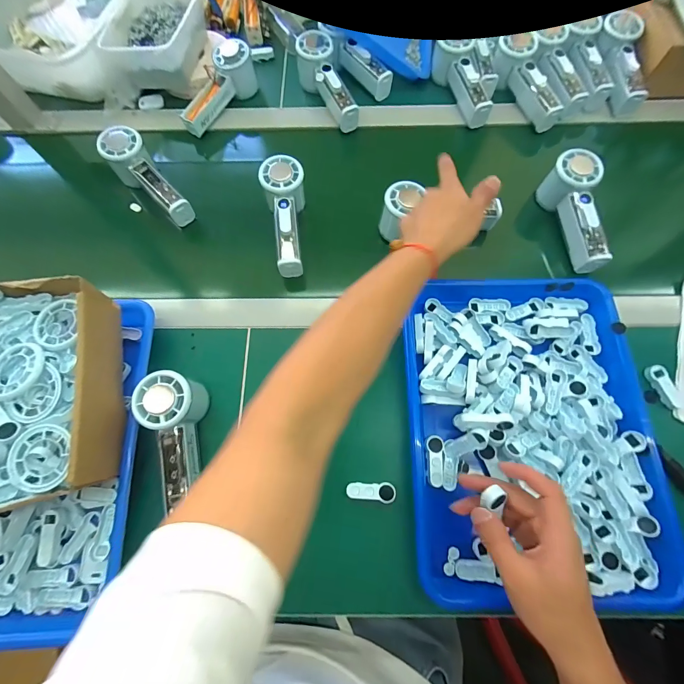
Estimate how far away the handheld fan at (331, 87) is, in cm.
52.6
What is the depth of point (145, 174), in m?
0.44
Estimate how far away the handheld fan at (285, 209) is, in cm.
44.1
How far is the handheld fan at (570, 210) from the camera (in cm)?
43.8
